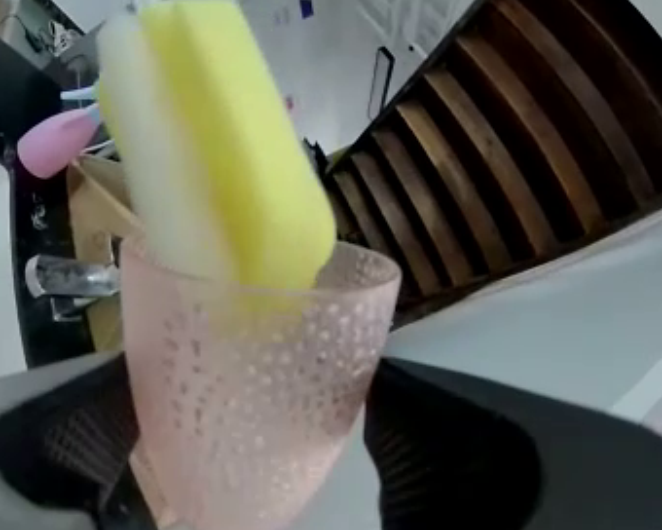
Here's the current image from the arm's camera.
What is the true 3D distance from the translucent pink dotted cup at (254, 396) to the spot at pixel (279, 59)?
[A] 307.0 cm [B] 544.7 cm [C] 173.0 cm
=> A
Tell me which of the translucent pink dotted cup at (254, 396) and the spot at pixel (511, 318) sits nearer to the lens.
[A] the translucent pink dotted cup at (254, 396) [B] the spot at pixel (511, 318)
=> A
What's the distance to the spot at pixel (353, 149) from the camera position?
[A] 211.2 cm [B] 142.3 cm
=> A
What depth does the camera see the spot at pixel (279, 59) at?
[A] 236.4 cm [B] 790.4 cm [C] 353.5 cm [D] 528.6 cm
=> A
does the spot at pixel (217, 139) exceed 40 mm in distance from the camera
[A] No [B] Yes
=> B
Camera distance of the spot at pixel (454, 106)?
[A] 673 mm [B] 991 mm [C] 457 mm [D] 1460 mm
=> D
